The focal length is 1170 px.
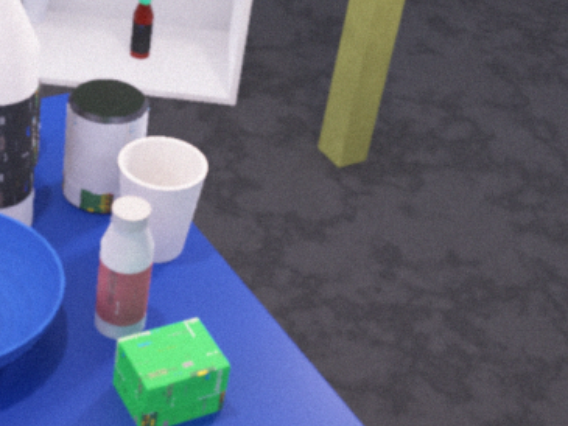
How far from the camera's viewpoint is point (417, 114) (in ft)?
8.889

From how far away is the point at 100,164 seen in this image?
106.1 centimetres

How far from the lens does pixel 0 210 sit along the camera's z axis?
1.022 m

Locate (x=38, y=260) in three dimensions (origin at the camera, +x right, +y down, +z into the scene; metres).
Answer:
(-0.207, 0.040, 0.981)

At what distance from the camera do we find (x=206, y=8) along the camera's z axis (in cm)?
280.5

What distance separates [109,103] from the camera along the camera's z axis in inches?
41.48

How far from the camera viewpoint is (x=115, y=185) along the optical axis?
108.1 centimetres

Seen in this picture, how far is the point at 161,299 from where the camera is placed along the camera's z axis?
1.022m

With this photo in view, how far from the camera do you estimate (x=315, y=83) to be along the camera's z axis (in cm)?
274.8

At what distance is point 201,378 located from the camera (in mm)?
894

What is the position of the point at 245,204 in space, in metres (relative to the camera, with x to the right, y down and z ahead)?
(-0.078, -0.017, 2.334)
